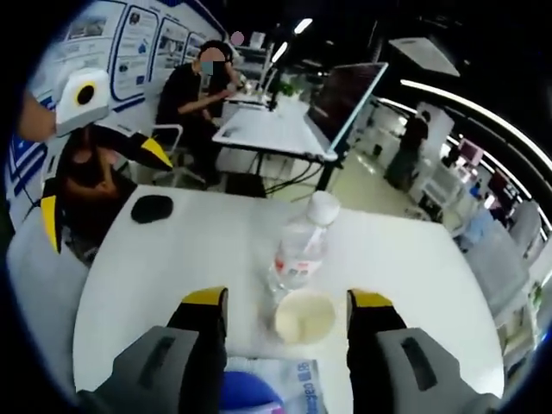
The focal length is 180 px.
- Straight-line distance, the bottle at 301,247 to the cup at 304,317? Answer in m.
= 0.091
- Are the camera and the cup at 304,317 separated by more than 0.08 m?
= yes
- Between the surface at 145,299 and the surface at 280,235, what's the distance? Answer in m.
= 0.279
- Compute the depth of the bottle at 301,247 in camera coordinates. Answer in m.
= 0.192
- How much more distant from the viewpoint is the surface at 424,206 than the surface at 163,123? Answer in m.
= 1.364
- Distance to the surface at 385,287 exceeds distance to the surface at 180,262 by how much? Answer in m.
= 0.061
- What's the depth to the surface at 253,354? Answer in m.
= 0.184
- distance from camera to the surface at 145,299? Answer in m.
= 0.188
